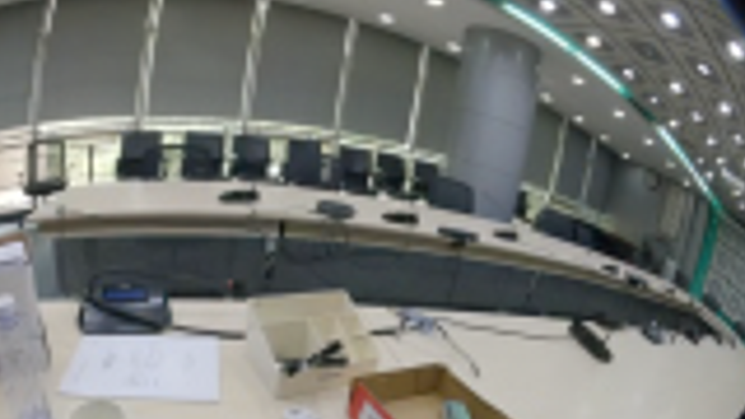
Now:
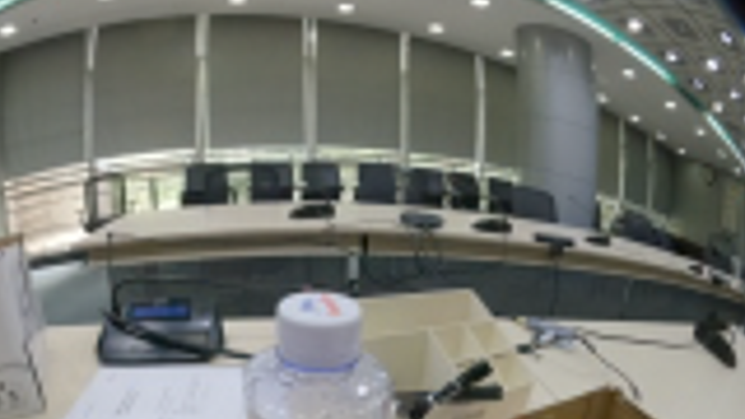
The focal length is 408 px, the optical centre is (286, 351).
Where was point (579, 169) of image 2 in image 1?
[504, 164]
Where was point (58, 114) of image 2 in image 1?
[9, 78]
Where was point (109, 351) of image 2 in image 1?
[88, 323]
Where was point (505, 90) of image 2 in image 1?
[445, 80]
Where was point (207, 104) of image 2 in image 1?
[150, 74]
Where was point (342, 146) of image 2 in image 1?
[275, 122]
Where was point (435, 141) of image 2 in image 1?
[368, 122]
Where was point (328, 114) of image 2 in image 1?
[266, 90]
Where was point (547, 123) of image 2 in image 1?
[478, 118]
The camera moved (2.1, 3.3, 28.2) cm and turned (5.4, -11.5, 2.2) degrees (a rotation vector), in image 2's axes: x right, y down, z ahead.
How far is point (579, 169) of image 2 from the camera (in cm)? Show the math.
Match in image 1: (504, 164)
Lens distortion: too large to triangulate
Depth by eye: about 308.2 cm
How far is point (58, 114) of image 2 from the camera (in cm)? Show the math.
Match in image 1: (9, 78)
Lens distortion: too large to triangulate
Depth by eye: about 371.0 cm
